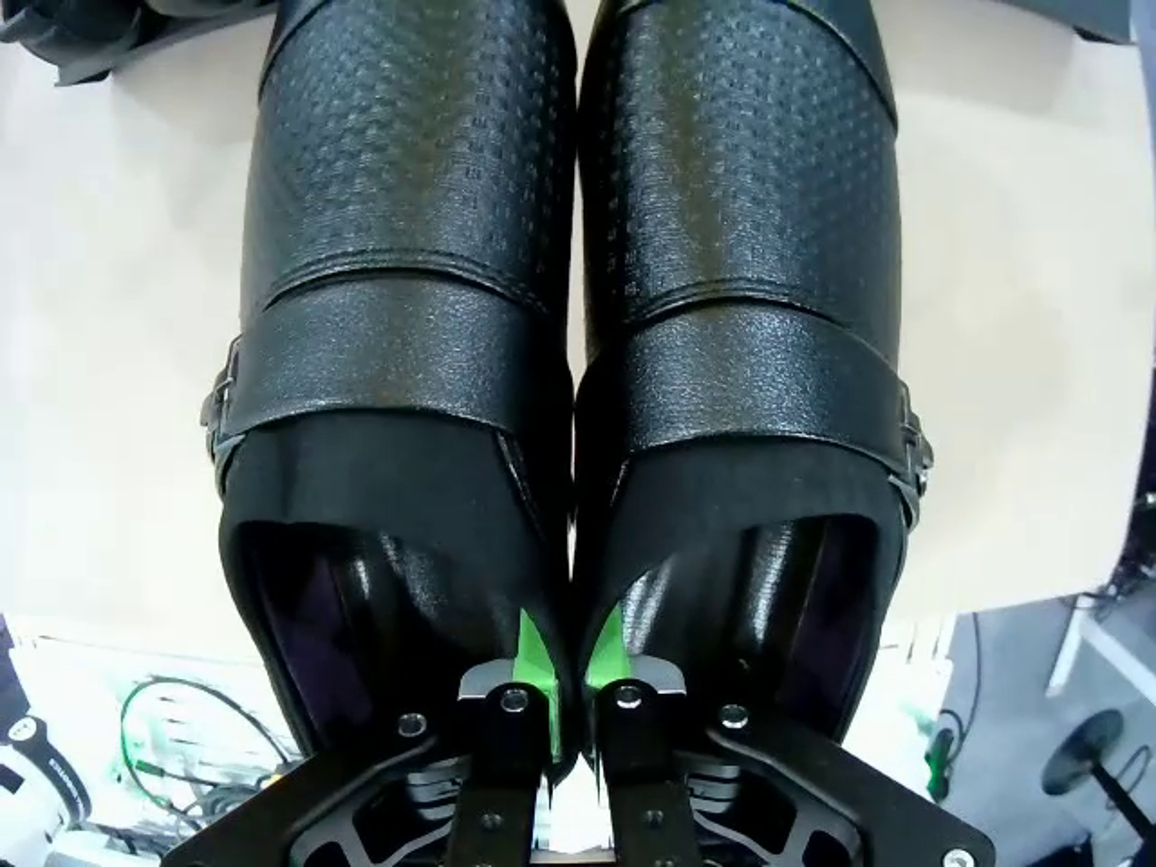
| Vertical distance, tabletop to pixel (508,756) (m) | 0.27 |
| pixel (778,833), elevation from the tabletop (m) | 0.27 |
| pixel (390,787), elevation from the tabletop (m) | 0.27 |
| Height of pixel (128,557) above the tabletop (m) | 0.00 |
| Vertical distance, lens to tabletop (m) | 0.35 |
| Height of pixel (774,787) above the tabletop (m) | 0.27 |
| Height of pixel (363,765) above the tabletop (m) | 0.27 |
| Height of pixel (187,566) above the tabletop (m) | 0.00 |
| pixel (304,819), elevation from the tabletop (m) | 0.28 |
